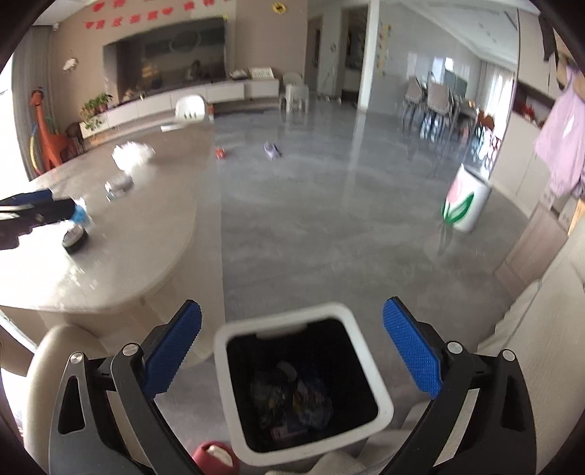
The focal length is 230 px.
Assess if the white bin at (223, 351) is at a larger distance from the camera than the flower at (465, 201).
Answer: Nope.
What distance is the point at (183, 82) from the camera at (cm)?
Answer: About 194.5 cm.
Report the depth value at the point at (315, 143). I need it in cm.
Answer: About 165.8 cm.
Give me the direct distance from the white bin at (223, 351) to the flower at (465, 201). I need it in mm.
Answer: About 1171 mm.
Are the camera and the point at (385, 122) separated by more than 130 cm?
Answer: Yep.
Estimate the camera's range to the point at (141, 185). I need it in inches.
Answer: About 12.8 in.
